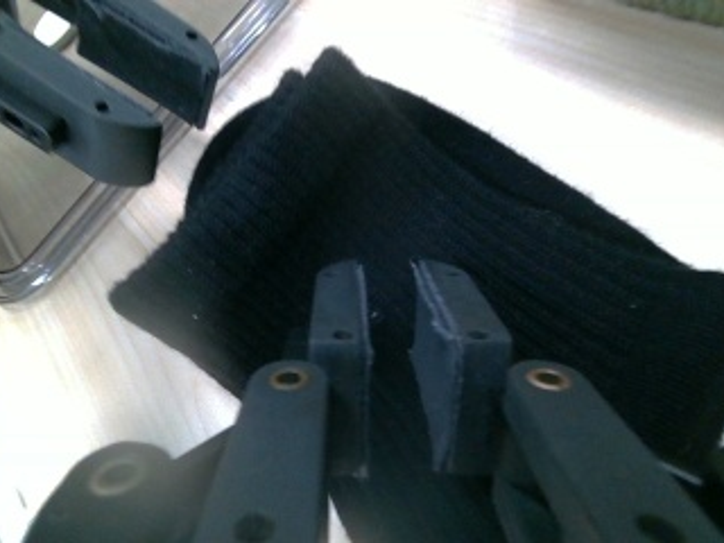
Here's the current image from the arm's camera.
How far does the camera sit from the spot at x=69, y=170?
8.3 inches
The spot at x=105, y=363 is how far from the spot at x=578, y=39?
6.9 inches
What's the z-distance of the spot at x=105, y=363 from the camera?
6.4 inches
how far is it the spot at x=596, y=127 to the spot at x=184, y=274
4.1 inches
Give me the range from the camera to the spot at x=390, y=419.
3.7 inches
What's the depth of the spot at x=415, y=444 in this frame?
3.6 inches
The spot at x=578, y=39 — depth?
5.3 inches
